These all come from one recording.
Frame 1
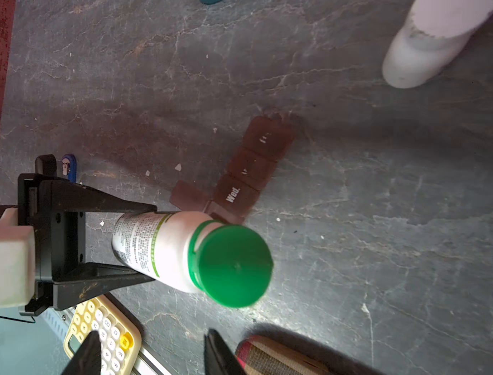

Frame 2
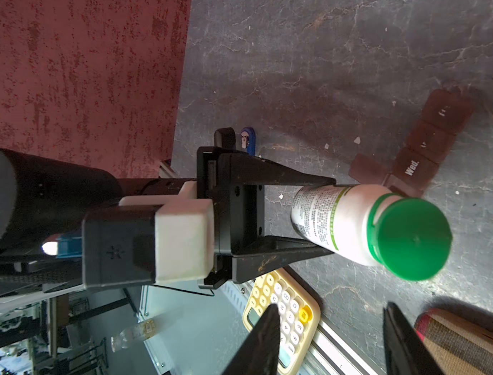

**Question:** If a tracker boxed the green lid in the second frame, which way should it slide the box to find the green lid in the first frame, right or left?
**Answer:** left

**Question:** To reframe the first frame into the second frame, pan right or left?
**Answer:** left

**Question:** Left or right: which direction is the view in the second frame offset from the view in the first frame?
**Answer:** left

